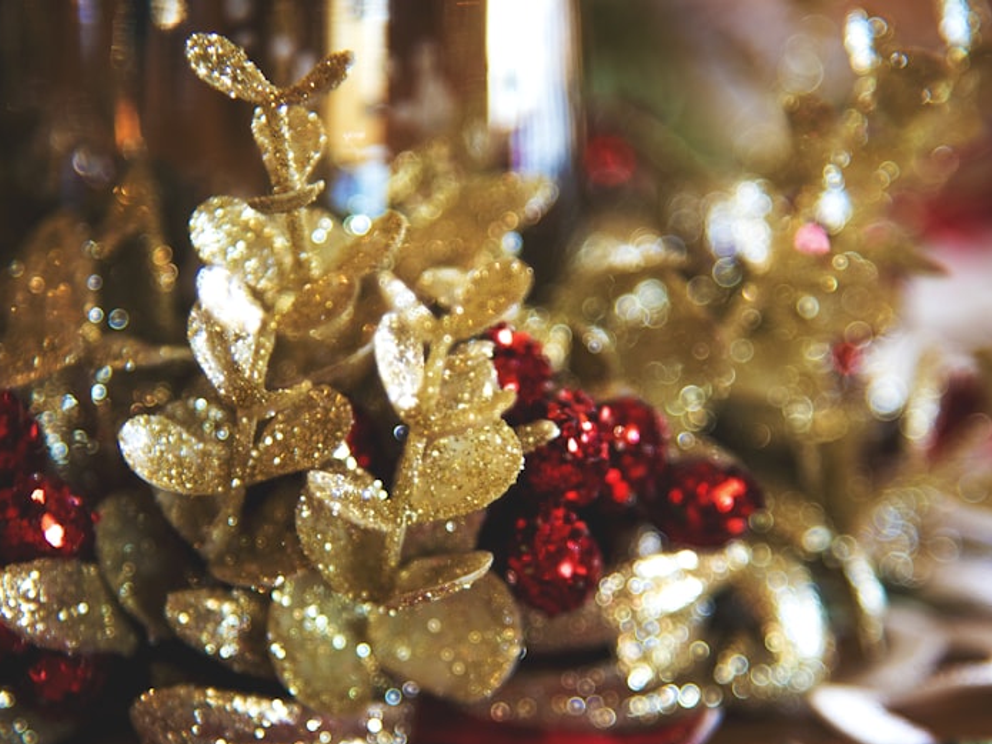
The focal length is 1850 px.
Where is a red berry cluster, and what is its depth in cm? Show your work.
Pixel: (597, 483)
Endpoints: (508, 417), (728, 540)
Apparent size = sqrt((728 - 508)^2 + (540 - 417)^2) = 252 px
True size: about 2.9 cm
Distance = focal length * true size / apparent size = 1850 * 2.9 / 252 = 21.3 cm
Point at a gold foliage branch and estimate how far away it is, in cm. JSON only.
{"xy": [279, 424], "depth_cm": 20.5}
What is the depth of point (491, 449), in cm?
20.1
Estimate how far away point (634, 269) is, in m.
0.242
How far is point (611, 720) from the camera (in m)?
0.233
